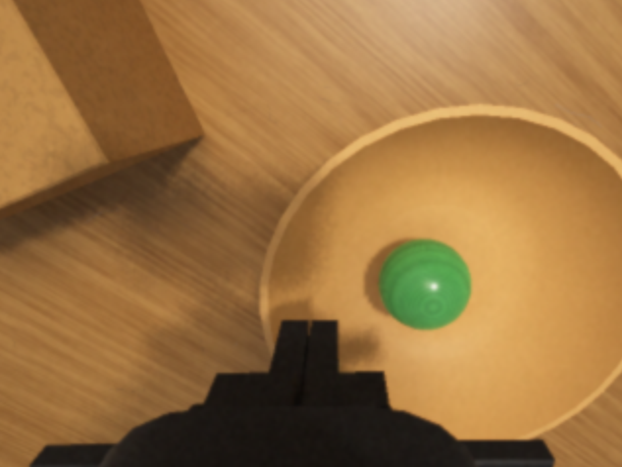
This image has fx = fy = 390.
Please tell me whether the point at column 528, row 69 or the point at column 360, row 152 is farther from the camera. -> The point at column 528, row 69
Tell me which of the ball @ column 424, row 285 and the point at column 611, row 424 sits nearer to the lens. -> The ball @ column 424, row 285
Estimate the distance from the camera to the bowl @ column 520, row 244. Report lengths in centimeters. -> 17.3 cm
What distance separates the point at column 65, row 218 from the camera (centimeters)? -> 19.5 cm
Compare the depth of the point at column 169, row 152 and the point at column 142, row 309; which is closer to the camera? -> The point at column 169, row 152
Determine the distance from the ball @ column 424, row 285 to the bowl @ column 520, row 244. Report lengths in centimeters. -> 6.3 cm
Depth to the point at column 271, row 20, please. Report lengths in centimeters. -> 15.8 cm
